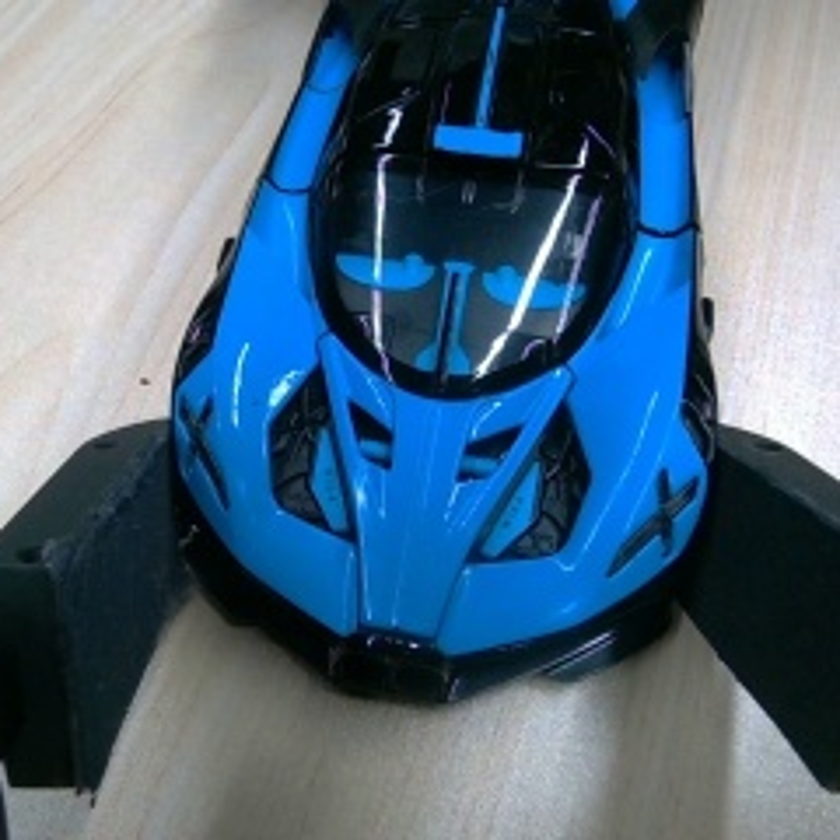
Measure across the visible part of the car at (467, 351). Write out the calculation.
Actual span ≈ 6.0 cm
Opposite edges: (180, 351), (705, 351)
Span in the image = 705 − 180 = 525 px
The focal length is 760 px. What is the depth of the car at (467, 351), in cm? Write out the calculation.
Depth = focal length × actual span / span in the image = 760 × 6.0 / 525 = 8.7 cm
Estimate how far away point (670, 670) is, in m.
0.10
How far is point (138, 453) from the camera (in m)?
0.08
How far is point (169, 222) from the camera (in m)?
0.14
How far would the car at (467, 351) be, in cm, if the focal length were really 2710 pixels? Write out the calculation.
Depth = focal length × actual span / span in the image = 2710 × 6.0 / 525 = 31.0 cm
